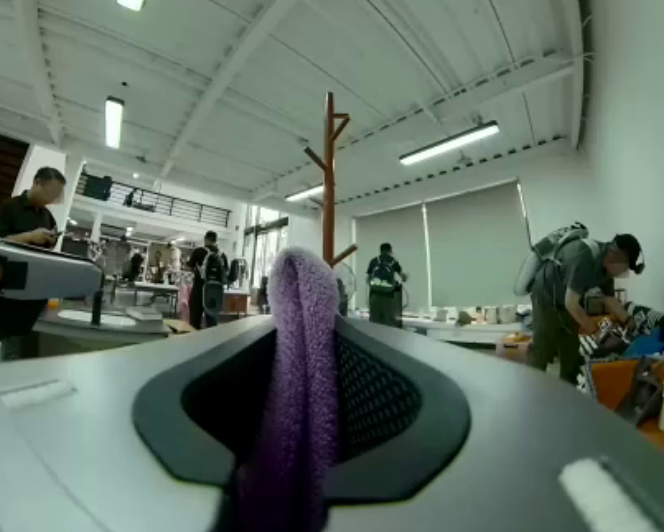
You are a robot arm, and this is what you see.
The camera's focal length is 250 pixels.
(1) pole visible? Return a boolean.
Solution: True
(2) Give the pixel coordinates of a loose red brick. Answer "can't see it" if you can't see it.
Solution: can't see it
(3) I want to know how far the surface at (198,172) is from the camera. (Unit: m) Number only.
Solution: 3.82
